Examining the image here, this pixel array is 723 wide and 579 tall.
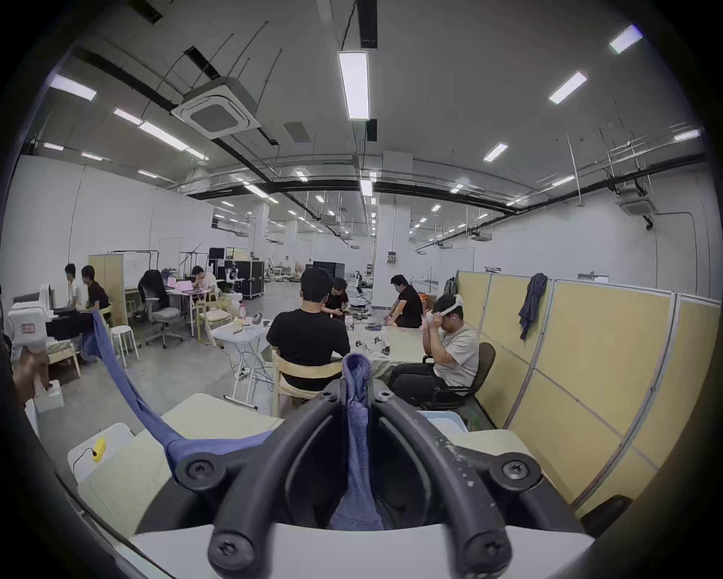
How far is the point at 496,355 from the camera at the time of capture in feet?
5.663

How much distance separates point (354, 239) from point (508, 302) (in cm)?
725.5

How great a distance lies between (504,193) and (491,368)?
745.1 cm

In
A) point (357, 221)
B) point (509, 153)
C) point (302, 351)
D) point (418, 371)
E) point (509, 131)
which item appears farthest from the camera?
point (357, 221)

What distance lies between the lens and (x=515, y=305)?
1579mm

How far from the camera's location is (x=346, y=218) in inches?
328.76

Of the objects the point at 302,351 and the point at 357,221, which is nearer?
the point at 302,351

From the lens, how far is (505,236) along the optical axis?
7.490 m

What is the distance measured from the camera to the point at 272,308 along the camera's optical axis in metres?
5.718

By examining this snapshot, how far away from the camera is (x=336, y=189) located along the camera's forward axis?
19.197ft

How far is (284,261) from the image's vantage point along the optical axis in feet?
28.298

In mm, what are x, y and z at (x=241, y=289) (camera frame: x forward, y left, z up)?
(5970, 3719, 27)

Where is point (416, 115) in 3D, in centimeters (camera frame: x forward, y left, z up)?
(409.3, -137.0, 437.9)

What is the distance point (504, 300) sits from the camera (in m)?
1.779

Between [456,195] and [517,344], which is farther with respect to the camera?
[456,195]

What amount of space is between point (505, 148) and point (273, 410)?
759.5cm

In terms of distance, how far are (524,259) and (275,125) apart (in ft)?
30.936

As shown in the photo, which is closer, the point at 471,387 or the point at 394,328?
the point at 471,387

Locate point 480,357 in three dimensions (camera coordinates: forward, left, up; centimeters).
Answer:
(145.7, -92.7, -52.4)

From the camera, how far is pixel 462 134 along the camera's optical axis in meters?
4.443

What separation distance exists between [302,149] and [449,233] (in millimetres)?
6258

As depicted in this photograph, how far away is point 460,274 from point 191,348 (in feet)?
13.675

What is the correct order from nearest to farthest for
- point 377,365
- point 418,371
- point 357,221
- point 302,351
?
1. point 302,351
2. point 418,371
3. point 377,365
4. point 357,221
